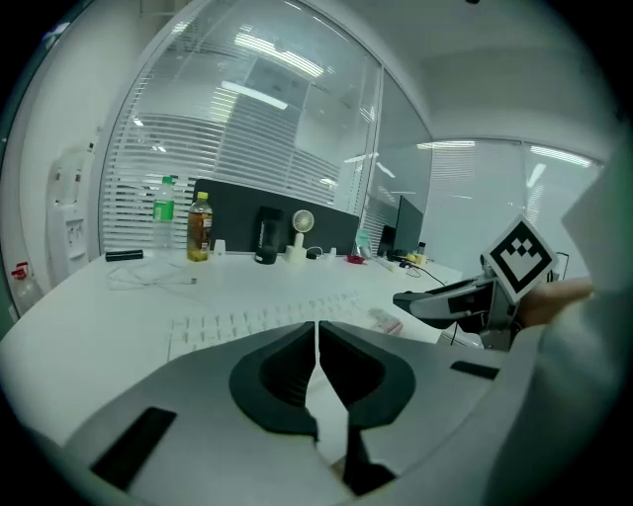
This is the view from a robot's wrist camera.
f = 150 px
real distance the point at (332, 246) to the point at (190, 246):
0.62 meters
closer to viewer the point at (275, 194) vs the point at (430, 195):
The point at (275, 194)
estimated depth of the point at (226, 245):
0.48 meters
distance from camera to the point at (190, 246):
0.36 meters
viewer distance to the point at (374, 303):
0.37 meters
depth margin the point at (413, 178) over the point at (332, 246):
0.48 meters
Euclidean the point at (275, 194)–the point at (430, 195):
1.97 meters
